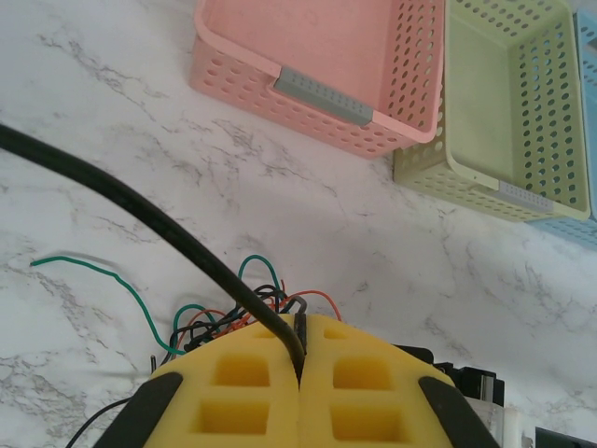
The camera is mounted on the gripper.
(1) I'm curious how wide the grey strip near 295,84 is.
Solution: 17 millimetres.
(2) Between the grey strip near 295,84 and the pink basket near 345,72, which is further from where the shot was taken?
Solution: The pink basket.
(3) What length does the grey strip near 295,84 have?
Solution: 76 millimetres.
